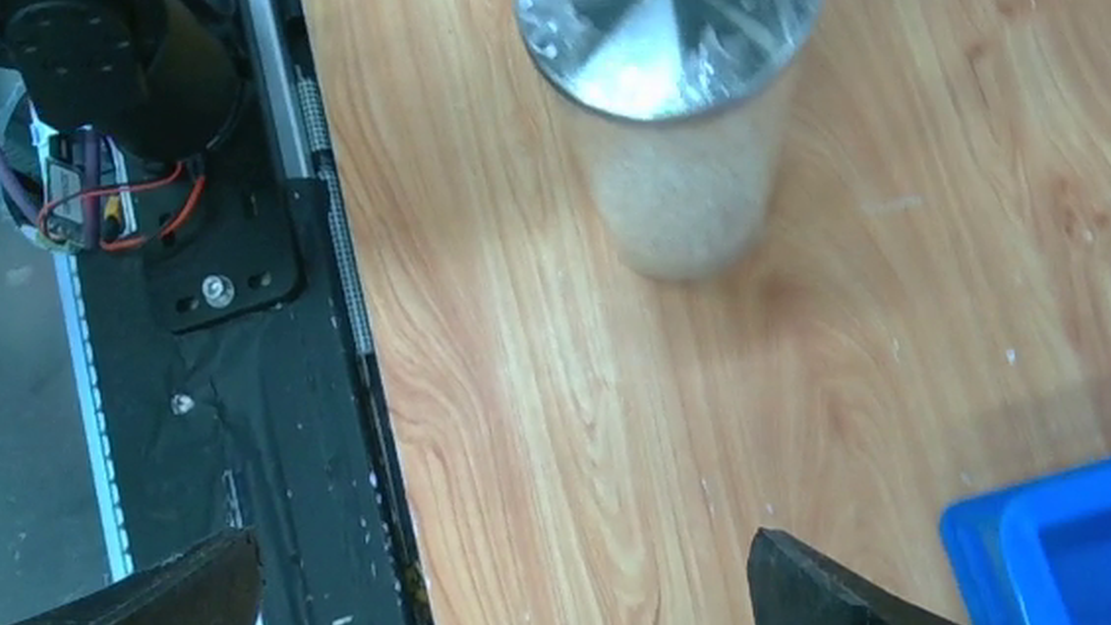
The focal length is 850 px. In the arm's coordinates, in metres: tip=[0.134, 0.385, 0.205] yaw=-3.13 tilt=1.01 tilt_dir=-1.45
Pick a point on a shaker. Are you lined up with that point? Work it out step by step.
Shaker: pixel (673, 91)
Going straight down, the gripper lands at: (601, 550)
Error right in the picture ≈ 0.031 m
Error up in the picture ≈ 0.099 m
Picture right, in the arm's axes = (cos(yaw), sin(yaw)) = (cos(-3.13), sin(-3.13)) = (-1.000, -0.012)
Picture up, in the arm's axes = (-sin(yaw), cos(yaw)) = (0.012, -1.000)
Move = error right × picture right + error up × picture up = 0.031 × (-1.000, -0.012) + 0.099 × (0.012, -1.000) = (-0.030, -0.099) m
New position = tip + move = (0.134, 0.385) + (-0.030, -0.099) = (0.104, 0.286) m
Distance to move = √((-0.030)² + (-0.099)²) = 0.103 m
Lined up (within 0.02 m)? 0.103 ≥ 0.02, so no
